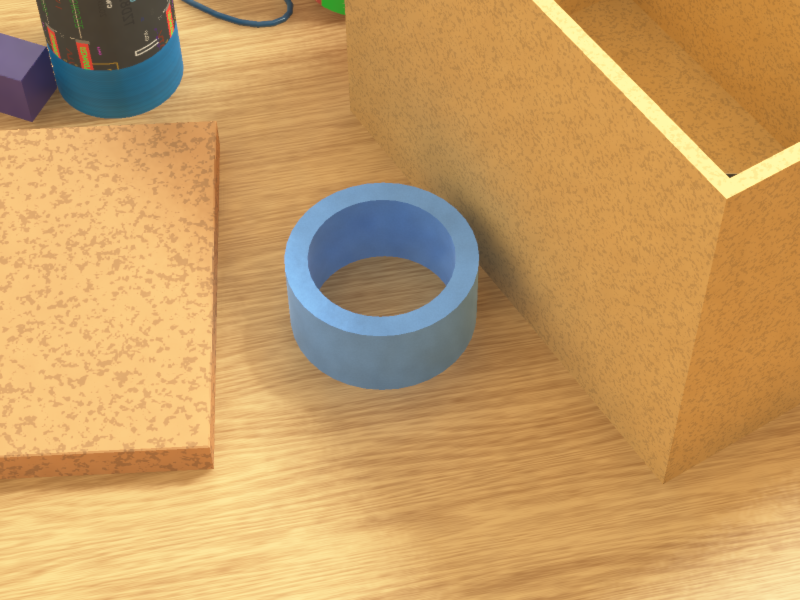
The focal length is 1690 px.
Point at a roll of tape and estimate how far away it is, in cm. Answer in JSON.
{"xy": [378, 234], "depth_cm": 91.2}
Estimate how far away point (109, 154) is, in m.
0.945
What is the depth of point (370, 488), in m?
0.841
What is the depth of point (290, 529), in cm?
82.7
